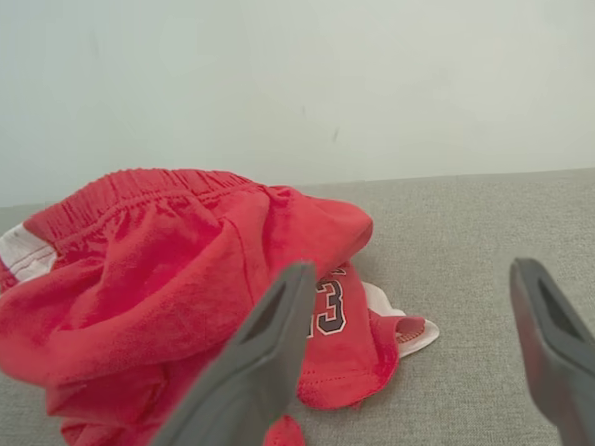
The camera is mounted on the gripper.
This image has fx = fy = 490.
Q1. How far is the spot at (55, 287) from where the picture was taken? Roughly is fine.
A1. 0.22m

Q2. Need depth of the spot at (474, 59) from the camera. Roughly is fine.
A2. 0.56m

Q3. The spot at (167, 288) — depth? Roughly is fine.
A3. 0.21m

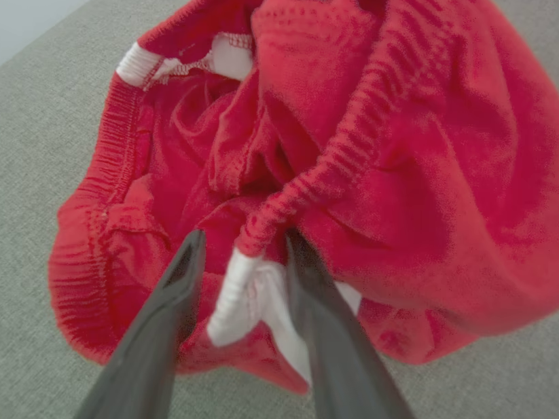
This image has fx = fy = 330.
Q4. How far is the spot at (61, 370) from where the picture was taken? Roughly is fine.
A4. 0.12m

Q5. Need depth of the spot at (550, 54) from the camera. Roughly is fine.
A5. 0.25m

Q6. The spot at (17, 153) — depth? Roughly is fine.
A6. 0.18m

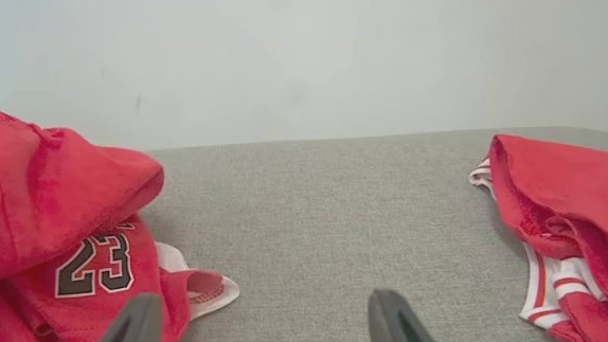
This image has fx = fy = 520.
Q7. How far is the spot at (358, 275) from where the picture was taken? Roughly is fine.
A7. 0.27m

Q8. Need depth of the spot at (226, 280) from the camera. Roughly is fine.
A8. 0.26m

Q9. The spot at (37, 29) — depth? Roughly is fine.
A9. 0.59m

